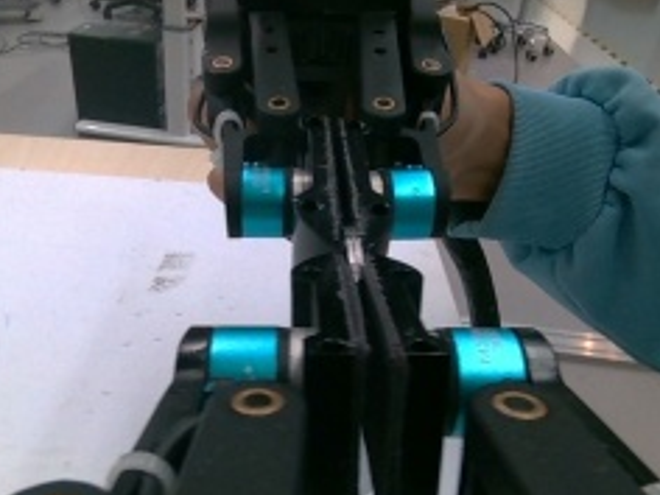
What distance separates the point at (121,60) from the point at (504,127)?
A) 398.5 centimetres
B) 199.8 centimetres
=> B)
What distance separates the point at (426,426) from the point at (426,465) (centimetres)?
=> 0.6 centimetres
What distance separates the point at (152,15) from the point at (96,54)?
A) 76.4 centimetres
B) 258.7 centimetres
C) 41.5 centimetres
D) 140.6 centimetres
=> D)
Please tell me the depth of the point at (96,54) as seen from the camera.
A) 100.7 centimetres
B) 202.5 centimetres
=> B)
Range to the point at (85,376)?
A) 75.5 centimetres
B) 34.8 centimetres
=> B)
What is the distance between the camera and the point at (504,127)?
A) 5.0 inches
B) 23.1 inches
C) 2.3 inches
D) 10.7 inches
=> D)
